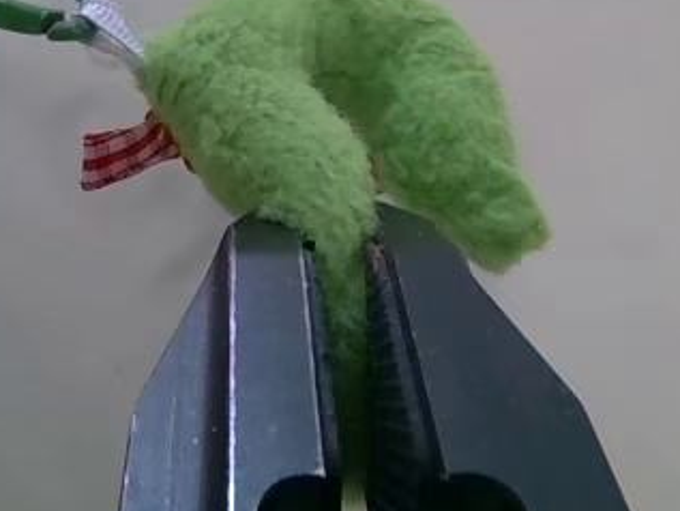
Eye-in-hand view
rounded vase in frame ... No.
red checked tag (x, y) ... (125, 155)
